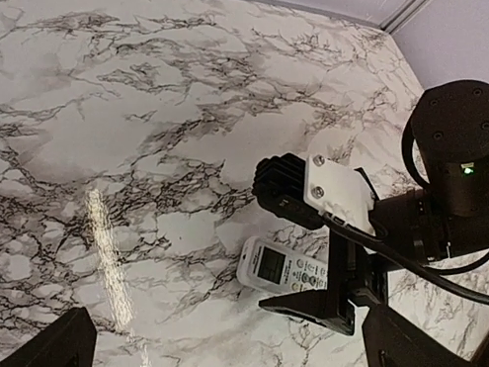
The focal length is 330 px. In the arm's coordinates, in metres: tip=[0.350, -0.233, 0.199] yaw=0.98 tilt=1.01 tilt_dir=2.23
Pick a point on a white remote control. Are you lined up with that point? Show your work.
White remote control: pixel (273, 268)
Going straight down, the gripper lands at: (129, 326)
Offset right in the image ~ 0.126 m
Offset up in the image ~ 0.057 m
Image right, in the arm's axes = (cos(yaw), sin(yaw)) = (cos(0.98), sin(0.98)) = (0.557, 0.830)
Image up, in the arm's axes = (-sin(yaw), cos(yaw)) = (-0.830, 0.557)
Move = offset right * image right + offset up * image up = 0.126 * (0.557, 0.830) + 0.057 * (-0.830, 0.557) = (0.023, 0.136) m
Target = tip + move = (0.350, -0.233) + (0.023, 0.136) = (0.373, -0.097) m
Length of the move = sqrt(0.023**2 + 0.136**2) = 0.138 m
Lined up (within 0.02 m)? 0.138 >= 0.02, so no
